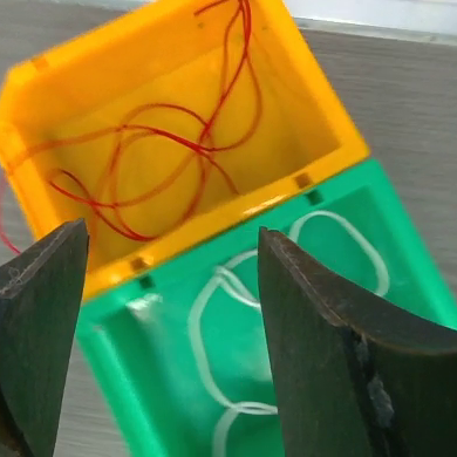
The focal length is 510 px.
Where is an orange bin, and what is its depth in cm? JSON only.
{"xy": [171, 122], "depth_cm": 32.2}
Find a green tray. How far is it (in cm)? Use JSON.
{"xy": [134, 336], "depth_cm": 30.0}
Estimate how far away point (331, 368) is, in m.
0.077
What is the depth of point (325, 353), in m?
0.080
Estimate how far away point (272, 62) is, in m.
0.286
